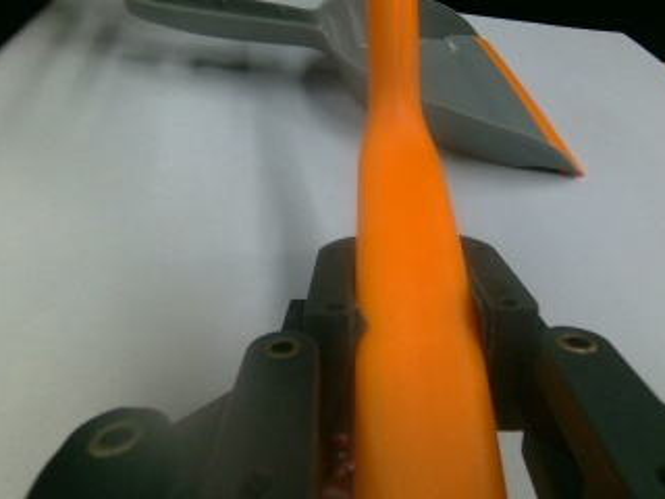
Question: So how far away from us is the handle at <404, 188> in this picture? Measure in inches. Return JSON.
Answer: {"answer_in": 3.5}

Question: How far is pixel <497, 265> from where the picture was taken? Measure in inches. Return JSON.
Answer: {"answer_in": 3.5}

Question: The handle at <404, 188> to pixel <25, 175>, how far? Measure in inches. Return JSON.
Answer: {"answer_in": 7.0}

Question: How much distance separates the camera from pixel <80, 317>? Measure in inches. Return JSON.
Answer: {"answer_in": 6.0}

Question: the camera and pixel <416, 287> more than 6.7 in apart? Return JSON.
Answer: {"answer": false}

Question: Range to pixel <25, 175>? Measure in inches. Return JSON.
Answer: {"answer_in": 7.7}

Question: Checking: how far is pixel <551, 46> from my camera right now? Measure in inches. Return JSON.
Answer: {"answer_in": 15.3}

